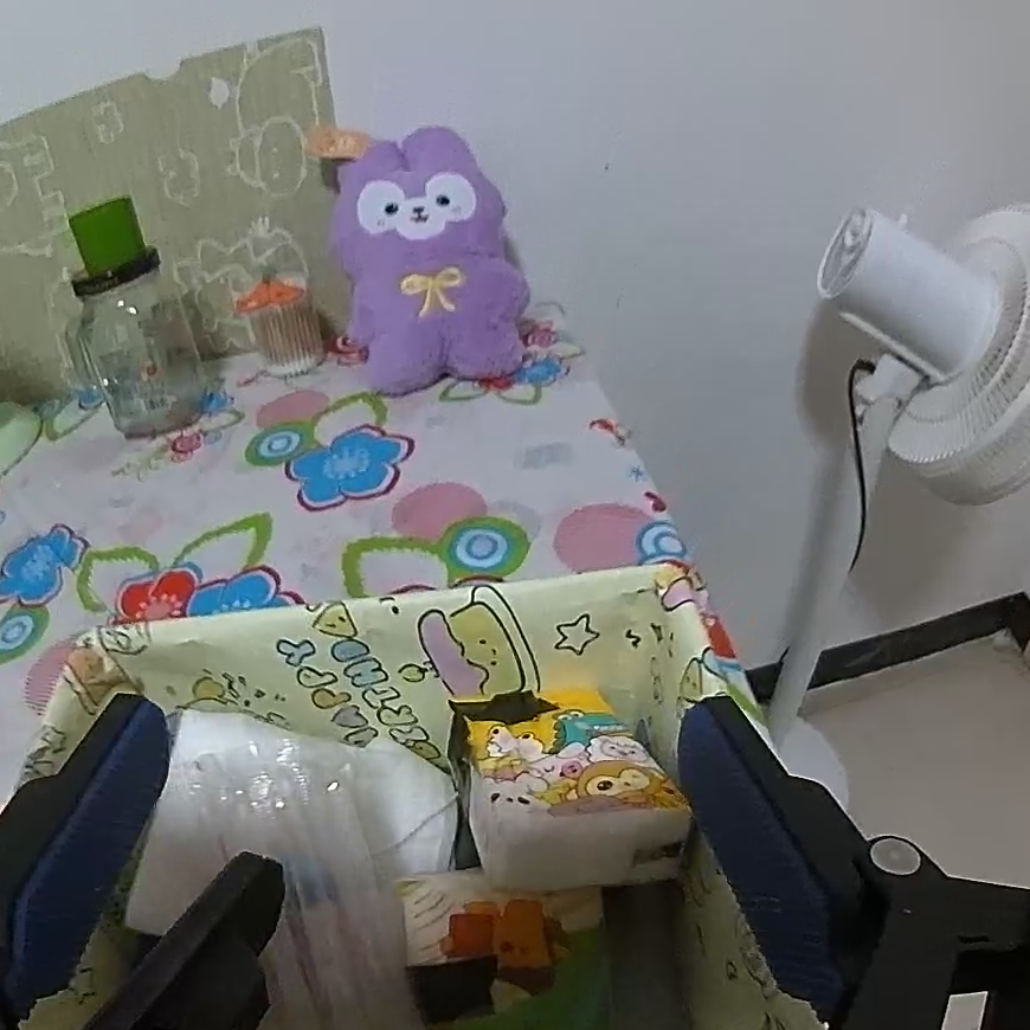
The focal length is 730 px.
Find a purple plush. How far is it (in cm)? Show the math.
Pixel: (417, 233)
Endpoints: (349, 275), (504, 243)
Size in pixels = sqrt((504 - 349)^2 + (275 - 243)^2) = 158 px
Physical size ≈ 12.0 cm
Distance from the camera = focal length * physical size / size in pixels = 730 * 12.0 / 158 = 55.4 cm
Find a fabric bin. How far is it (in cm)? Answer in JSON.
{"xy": [332, 671], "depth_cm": 22.2}
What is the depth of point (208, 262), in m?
0.62
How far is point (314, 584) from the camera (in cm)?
37.9
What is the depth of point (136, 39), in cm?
49.2
